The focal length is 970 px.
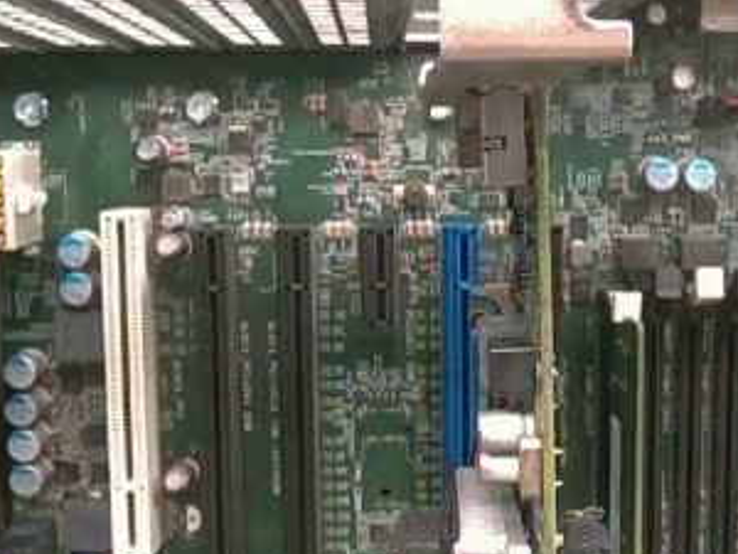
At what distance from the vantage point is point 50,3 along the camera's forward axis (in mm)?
166

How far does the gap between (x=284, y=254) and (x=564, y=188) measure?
7.2 cm

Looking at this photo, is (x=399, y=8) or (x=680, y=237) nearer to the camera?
(x=399, y=8)

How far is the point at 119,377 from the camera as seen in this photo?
0.774 ft

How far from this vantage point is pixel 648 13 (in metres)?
0.226

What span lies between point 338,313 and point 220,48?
0.071m

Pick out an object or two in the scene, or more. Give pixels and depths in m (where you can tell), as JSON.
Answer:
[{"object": "green motherboard", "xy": [325, 183], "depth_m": 0.244}, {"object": "gpu", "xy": [542, 380]}]

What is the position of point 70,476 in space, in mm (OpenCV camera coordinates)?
(-75, 50, 253)

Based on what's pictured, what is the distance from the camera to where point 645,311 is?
0.232 meters

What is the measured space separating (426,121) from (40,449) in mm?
125

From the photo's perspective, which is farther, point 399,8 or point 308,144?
point 308,144

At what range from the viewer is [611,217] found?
0.243 m

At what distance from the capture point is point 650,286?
23.3cm

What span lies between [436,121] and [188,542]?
0.410 feet

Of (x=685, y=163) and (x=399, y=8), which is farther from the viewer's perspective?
(x=685, y=163)

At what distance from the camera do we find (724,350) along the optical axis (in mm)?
242

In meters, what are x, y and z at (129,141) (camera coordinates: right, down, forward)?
(-0.059, -0.034, 0.244)

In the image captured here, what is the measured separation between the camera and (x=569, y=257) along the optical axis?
24.4cm
